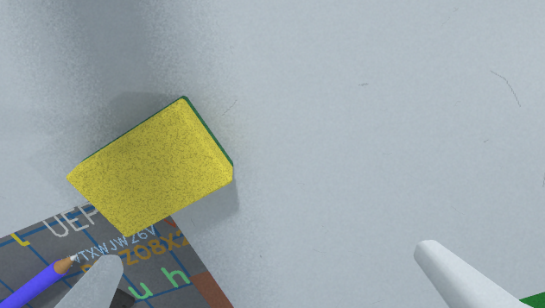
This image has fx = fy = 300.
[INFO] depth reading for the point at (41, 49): 6.3 inches
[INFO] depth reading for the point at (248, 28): 6.6 inches
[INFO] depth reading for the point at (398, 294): 10.6 inches
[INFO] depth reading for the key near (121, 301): 9.6 inches
